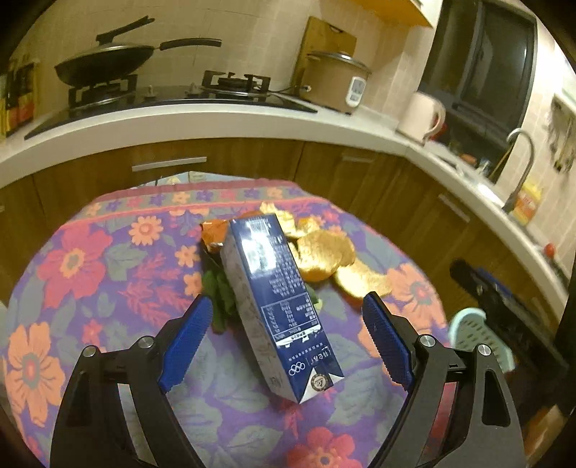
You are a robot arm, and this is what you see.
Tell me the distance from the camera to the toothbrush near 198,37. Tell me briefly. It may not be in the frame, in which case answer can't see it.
can't see it
Tell me whether the flowered tablecloth near 108,274 is closer to the camera than the surface at 423,112. (yes/no)
It may not be in the frame, in which case answer can't see it.
Yes.
I'm checking: the surface at 256,233 further than 20 centimetres from the camera? (yes/no)
No.
